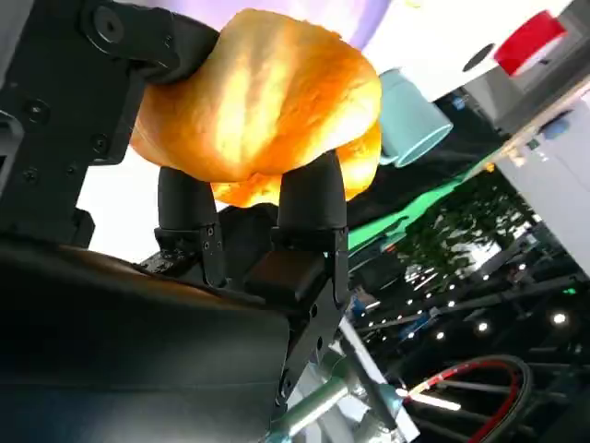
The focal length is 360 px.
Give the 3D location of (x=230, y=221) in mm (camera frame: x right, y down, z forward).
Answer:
(-156, -10, 872)

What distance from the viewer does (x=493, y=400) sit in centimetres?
414.9

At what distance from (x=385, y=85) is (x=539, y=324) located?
5539 mm

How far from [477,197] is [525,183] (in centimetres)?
157.8

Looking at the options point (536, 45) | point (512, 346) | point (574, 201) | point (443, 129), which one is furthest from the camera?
point (512, 346)

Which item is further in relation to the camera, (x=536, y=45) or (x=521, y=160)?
(x=521, y=160)

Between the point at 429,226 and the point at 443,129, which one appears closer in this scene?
the point at 443,129

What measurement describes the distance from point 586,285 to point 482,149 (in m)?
4.724

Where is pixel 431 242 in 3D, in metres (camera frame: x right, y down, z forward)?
(1.633, 0.204, 4.304)

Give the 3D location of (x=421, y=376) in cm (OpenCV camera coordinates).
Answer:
(180.9, 215.6, 512.5)

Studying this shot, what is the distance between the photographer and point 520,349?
15.816 ft

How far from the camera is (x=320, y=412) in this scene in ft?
3.813

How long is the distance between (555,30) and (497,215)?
3770 millimetres

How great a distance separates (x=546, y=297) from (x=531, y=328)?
452 mm

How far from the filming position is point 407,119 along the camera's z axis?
0.425 metres

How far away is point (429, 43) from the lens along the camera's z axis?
0.433 meters

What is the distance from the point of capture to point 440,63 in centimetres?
51.3

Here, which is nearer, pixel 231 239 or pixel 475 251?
pixel 231 239

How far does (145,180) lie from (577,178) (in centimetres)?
253.4

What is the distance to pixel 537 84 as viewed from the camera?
1840 millimetres

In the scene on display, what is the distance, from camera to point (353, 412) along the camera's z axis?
1.558m

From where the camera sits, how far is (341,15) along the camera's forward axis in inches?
10.75

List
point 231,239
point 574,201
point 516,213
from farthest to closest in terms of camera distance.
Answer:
1. point 516,213
2. point 574,201
3. point 231,239
